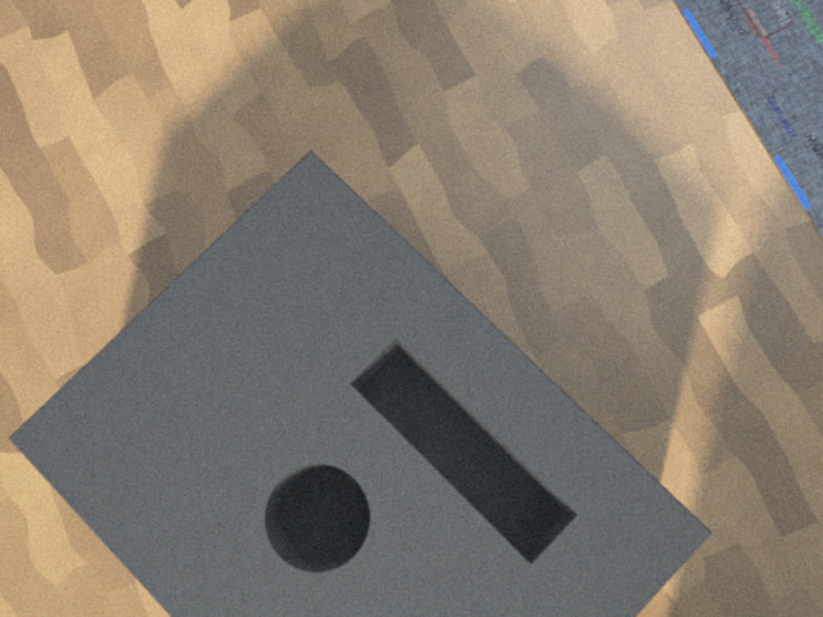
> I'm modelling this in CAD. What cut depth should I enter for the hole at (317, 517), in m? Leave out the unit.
0.029
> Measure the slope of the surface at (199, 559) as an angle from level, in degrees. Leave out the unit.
0
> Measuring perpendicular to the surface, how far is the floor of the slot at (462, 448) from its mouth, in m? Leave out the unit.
0.023
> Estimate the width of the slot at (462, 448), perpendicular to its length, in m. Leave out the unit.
0.019
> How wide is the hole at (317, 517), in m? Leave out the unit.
0.030
